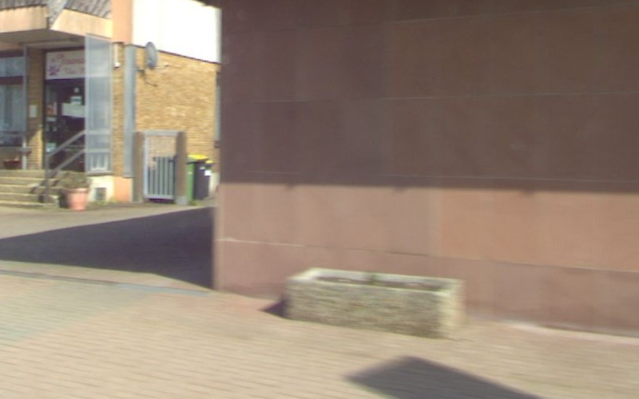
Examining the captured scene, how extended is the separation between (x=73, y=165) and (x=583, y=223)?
14453 mm

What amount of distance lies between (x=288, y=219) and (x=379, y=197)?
2.69ft

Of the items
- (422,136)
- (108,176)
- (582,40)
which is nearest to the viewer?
(582,40)

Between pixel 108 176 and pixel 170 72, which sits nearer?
pixel 108 176

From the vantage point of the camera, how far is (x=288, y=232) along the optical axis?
6.97m

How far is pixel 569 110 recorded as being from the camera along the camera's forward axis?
20.3 feet

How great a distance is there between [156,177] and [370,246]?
12544 mm

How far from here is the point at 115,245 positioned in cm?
1042

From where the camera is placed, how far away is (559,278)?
6.29 meters

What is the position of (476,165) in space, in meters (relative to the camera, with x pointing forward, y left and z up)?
(6.43, -1.18, 0.26)

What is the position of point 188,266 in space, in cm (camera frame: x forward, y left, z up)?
(865, 145, -72)

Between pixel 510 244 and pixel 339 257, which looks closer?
pixel 510 244

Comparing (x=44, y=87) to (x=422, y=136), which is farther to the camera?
(x=44, y=87)

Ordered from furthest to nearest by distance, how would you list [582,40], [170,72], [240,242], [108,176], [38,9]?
1. [170,72]
2. [108,176]
3. [38,9]
4. [240,242]
5. [582,40]

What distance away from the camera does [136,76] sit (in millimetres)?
17578

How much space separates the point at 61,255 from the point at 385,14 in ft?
16.9

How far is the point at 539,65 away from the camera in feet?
20.5

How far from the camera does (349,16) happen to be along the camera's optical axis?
6.70 m

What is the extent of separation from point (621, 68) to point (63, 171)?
13388 mm

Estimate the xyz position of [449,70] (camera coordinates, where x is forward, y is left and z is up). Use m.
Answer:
(6.46, -0.99, 0.98)

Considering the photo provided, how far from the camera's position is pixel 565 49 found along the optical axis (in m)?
6.17

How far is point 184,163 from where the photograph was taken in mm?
17266

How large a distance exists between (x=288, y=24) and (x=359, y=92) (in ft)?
2.83
